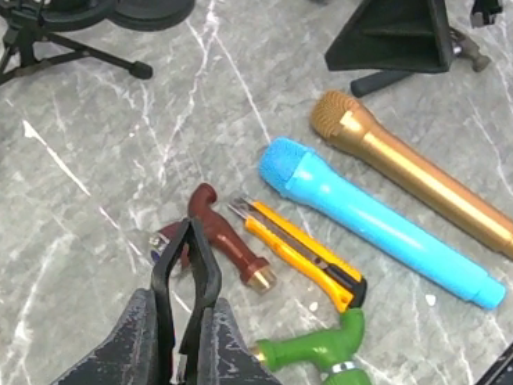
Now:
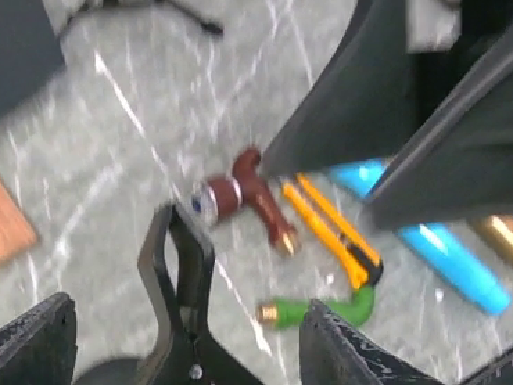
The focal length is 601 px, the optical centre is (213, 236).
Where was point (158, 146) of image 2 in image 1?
[106, 203]
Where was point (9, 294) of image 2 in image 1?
out of view
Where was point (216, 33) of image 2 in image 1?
[146, 75]
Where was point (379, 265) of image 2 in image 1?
[361, 281]
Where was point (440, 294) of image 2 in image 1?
[431, 298]
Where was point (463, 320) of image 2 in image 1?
[462, 320]
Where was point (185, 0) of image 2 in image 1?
[105, 47]
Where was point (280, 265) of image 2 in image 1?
[259, 303]
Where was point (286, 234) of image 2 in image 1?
[258, 269]
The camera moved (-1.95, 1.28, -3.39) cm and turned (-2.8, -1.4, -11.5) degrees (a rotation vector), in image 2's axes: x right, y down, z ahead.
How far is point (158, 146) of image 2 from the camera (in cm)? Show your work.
Same point in image 1: (106, 203)
Lens distortion: small
Without the rotation = (106, 203) rotated by (2.8, 1.4, 11.5) degrees = (132, 155)
Disparity in x = 132 - 158 = -26 px
Pixels from centre = 132 - 213 = -81 px
Depth = (focal length × move right - pixels from centre × move ahead) / disparity = (601 × (-1.95) - (-81) × (-3.39)) / (-26) = (-1171.95 - 274.59) / (-26) = -1446.54 / (-26) = 55.6 cm
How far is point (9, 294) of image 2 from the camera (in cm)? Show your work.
Same point in image 1: out of view, so can't triangulate
Depth by eye ≈ 47.5 cm
